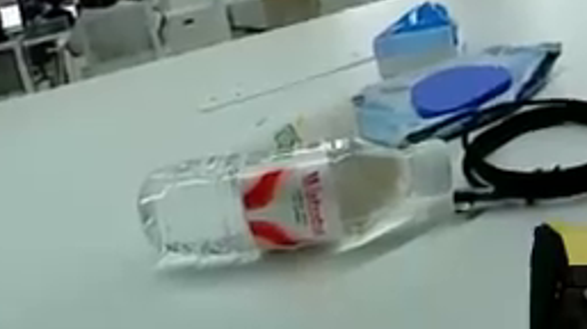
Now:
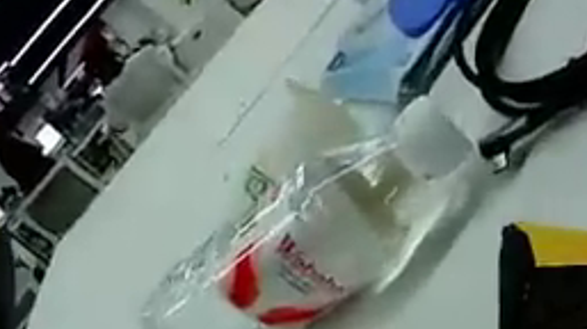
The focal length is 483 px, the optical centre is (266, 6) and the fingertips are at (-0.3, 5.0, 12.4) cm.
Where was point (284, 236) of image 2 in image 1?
[313, 171]
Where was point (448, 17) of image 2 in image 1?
[458, 116]
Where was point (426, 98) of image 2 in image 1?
[445, 142]
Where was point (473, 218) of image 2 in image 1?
[426, 234]
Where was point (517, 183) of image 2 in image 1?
[465, 226]
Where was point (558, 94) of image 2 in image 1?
[516, 187]
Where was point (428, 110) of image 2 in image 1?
[439, 150]
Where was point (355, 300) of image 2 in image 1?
[316, 249]
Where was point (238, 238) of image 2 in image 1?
[271, 160]
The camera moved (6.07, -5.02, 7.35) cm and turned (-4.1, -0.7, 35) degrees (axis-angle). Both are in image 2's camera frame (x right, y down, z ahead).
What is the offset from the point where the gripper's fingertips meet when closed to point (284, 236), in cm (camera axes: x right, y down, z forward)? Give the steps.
In image 1: (313, 171)
Lens distortion: too large to triangulate
Estimated depth ≈ 17.3 cm
Right of the camera ≈ 0.7 cm
Down from the camera ≈ 9.0 cm
Offset = (right, down, depth) - fingertips = (0.7, 9.0, 17.3) - (-0.3, 5.0, 12.4) = (1.0, 4.0, 4.9) cm
Would the fingertips close on that exact spot? no
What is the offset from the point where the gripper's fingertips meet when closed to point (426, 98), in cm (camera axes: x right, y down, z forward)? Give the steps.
In image 1: (445, 142)
Lens distortion: noticeable, but triangulation still works here
With the camera's turn undone = (445, 142) rotated by (4.1, 0.7, -35) degrees = (485, -20)
Parallax in y = -20 - 98 = -118 px
Pixels from centre = -20 - 6 = -26 px
Depth = (focal length * move down - pixels from centre * move ahead) / parallax = (483 * (-5.02) - (-26) * 7.35) / (-118) = (-2424.66 - (-191.1)) / (-118) = -2233.56 / (-118) = 18.9 cm
Right of the camera ≈ 6.6 cm
Down from the camera ≈ 3.8 cm
Offset = (right, down, depth) - fingertips = (6.6, 3.8, 18.9) - (-0.3, 5.0, 12.4) = (6.9, -1.2, 6.5) cm
Would the fingertips close on that exact spot? no
